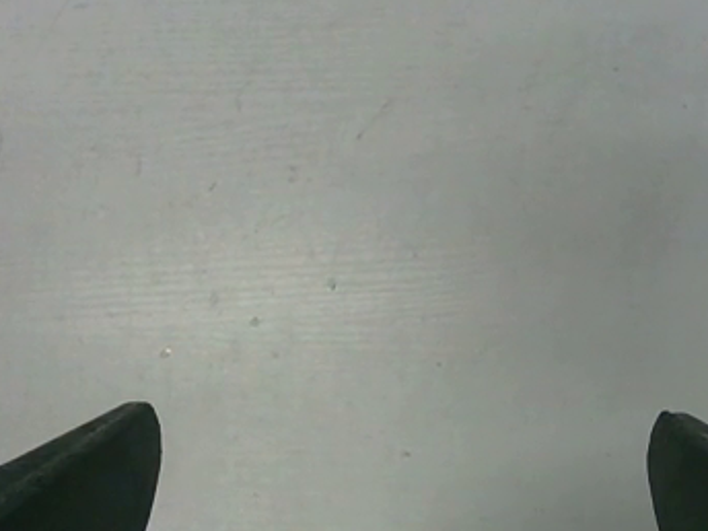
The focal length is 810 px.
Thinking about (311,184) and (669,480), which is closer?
(669,480)

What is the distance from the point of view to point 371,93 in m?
0.374

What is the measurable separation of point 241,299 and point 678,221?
19.6 cm

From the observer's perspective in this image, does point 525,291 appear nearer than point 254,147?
Yes

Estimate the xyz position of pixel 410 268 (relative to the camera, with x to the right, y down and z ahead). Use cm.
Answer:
(2.5, 0.2, 36.0)

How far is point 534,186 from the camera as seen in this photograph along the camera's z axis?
35.9 centimetres

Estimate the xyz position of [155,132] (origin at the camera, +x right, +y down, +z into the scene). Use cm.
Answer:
(-9.0, -6.0, 38.4)

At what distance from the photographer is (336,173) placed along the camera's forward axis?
37.0 centimetres

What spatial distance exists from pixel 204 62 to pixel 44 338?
145mm

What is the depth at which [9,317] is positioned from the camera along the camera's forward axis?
379 mm

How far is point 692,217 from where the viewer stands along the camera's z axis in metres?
0.348

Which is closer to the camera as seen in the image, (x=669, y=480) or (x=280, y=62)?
(x=669, y=480)

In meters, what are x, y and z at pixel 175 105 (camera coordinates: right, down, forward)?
(-0.081, -0.073, 0.385)

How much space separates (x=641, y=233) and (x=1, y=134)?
296 millimetres

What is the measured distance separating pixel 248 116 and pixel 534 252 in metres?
0.144

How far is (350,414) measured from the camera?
353 millimetres

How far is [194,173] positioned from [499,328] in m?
0.154

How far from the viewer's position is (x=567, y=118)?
1.186 ft

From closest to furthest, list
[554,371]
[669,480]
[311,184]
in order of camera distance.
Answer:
[669,480], [554,371], [311,184]

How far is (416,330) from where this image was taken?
355 millimetres

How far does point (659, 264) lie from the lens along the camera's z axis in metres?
0.347

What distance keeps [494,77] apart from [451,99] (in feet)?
0.072

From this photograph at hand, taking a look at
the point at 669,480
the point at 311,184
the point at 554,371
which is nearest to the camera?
the point at 669,480
